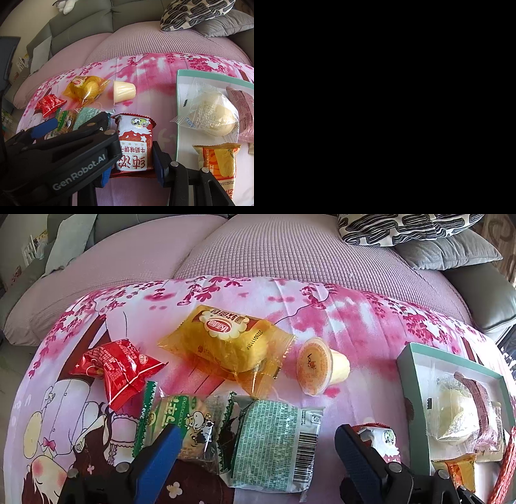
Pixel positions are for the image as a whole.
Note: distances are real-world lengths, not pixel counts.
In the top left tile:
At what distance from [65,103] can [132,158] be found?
215 mm

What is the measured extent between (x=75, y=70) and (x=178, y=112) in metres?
0.355

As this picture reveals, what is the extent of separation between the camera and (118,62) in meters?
0.269

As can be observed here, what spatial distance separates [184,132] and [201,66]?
16.7cm

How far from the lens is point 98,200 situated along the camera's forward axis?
0.306 ft

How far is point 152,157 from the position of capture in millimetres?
94

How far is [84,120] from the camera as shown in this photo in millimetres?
150

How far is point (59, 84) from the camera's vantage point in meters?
0.302

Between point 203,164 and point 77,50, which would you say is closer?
point 203,164

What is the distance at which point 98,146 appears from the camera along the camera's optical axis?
0.058 metres

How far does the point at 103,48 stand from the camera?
386 mm

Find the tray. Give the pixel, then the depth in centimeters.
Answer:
[216,75], 13.4 centimeters

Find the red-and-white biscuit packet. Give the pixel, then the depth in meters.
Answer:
(136, 143), 0.101 meters

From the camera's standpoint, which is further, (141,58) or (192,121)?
(141,58)

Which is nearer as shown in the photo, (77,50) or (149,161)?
(149,161)

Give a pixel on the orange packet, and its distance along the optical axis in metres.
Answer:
(218,160), 0.062 metres

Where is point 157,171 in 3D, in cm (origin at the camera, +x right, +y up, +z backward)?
(2.5, -5.7, -7.3)

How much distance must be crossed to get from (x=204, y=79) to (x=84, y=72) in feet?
0.979

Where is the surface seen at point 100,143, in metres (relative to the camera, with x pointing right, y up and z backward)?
(-0.016, -0.025, -0.060)

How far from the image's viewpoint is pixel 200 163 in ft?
0.247
